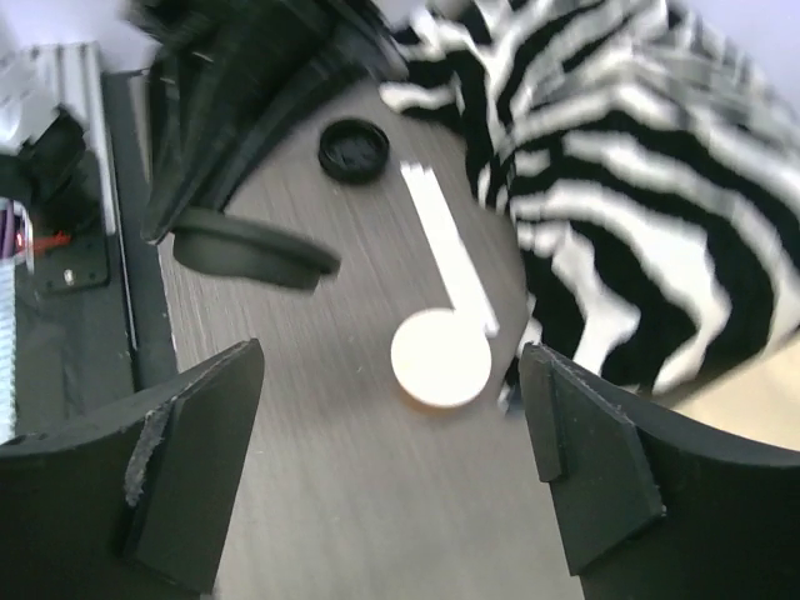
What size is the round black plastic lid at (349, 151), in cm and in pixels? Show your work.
Physical size ≈ 8.7 cm
Edges: (319, 151), (389, 151)
Size in the image = 389 − 319 = 70 px
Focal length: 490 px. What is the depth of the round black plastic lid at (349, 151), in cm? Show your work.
Distance = focal length × physical size / size in the image = 490 × 8.7 / 70 = 60.9 cm
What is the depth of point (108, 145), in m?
0.612
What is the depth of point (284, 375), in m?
0.495
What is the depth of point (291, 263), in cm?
22.4
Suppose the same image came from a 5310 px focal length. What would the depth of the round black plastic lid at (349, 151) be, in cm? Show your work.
Distance = focal length × physical size / size in the image = 5310 × 8.7 / 70 = 660.0 cm
